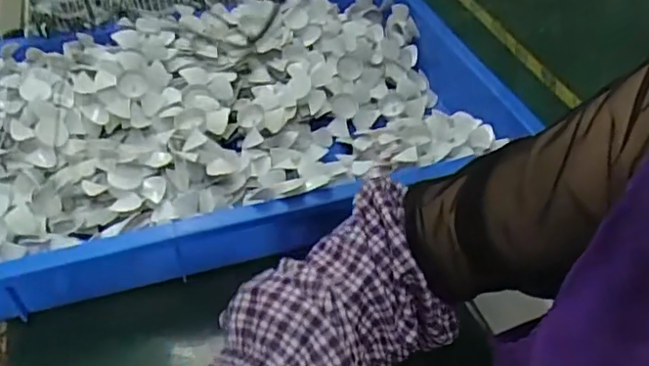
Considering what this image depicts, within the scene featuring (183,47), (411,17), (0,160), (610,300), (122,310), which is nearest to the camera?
(610,300)

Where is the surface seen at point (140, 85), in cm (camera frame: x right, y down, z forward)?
(-19.1, -10.0, 60.6)

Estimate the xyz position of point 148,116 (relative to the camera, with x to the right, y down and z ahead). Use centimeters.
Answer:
(-18.1, -6.8, 60.1)

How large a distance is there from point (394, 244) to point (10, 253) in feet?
1.088

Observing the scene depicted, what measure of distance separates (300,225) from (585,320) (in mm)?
284

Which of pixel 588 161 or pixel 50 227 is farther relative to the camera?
pixel 50 227

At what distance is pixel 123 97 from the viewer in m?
0.593

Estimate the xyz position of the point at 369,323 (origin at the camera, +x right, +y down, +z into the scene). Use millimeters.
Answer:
(30, 92, 387)

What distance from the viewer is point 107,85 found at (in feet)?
1.964

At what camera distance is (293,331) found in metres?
0.350

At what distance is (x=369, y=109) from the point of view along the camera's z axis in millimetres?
701

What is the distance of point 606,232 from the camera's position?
10.57 inches

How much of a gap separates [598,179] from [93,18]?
64.4cm

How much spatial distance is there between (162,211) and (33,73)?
0.827ft

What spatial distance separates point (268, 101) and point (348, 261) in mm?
319

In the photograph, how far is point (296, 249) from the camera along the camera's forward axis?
554 mm

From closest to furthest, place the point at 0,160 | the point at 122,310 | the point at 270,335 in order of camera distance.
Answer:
1. the point at 270,335
2. the point at 122,310
3. the point at 0,160

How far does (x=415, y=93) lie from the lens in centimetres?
71.1

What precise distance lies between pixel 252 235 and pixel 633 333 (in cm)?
31.9

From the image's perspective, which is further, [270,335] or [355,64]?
[355,64]

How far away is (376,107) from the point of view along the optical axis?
703mm

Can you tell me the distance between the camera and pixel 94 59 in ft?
2.218

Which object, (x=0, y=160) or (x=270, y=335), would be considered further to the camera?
(x=0, y=160)
